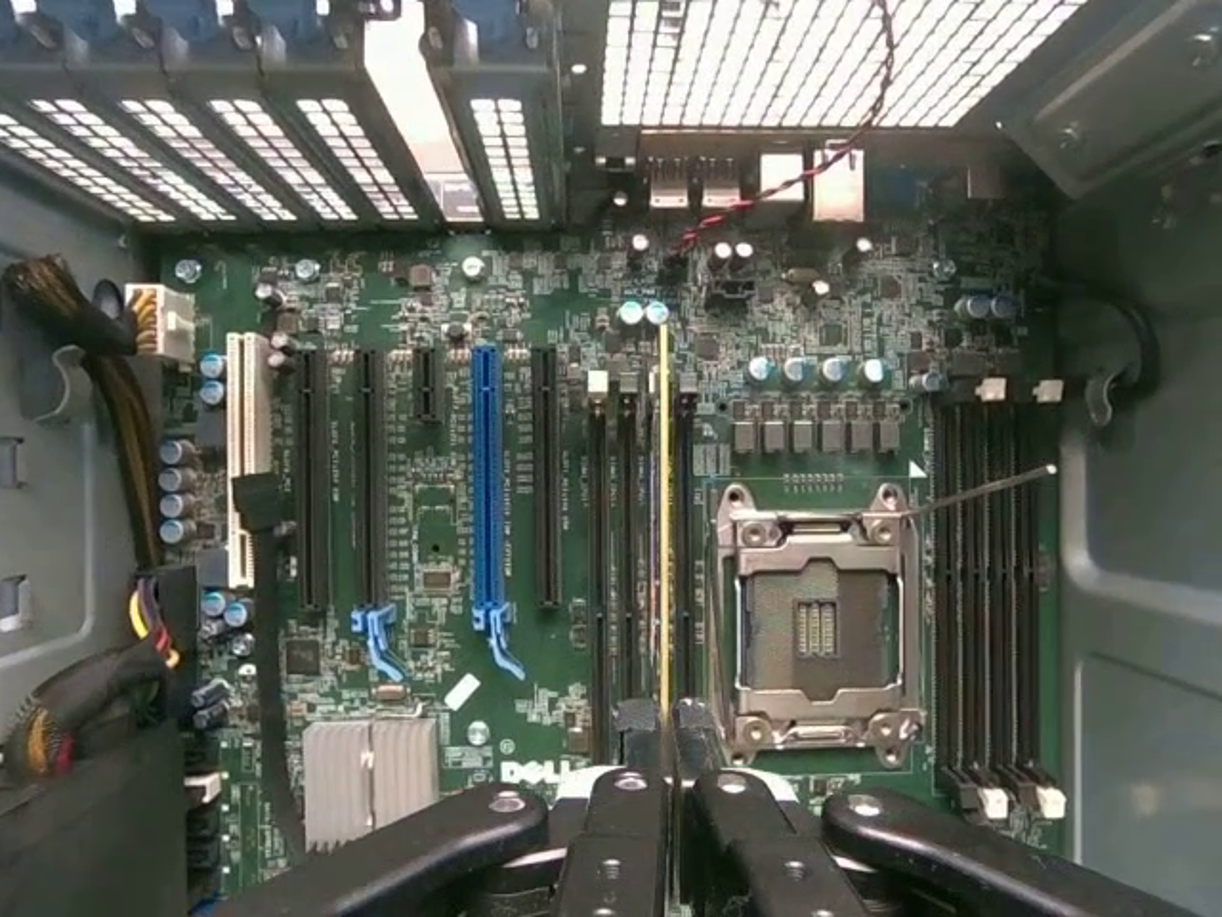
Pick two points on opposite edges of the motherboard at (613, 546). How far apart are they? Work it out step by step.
Actual size ~ 31.1 cm
Opposite edges: (195, 565), (1055, 527)
Size in the image = sqrt((1055 - 195)**2 + (565 - 527)**2) = 861 px
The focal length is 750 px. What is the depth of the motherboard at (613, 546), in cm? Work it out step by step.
Distance = focal length * actual size / size in the image = 750 * 31.1 / 861 = 27.1 cm
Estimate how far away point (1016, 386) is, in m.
0.256
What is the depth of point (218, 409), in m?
0.262
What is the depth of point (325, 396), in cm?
26.5
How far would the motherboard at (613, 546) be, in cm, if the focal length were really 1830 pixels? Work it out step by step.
Distance = focal length * actual size / size in the image = 1830 * 31.1 / 861 = 66.1 cm
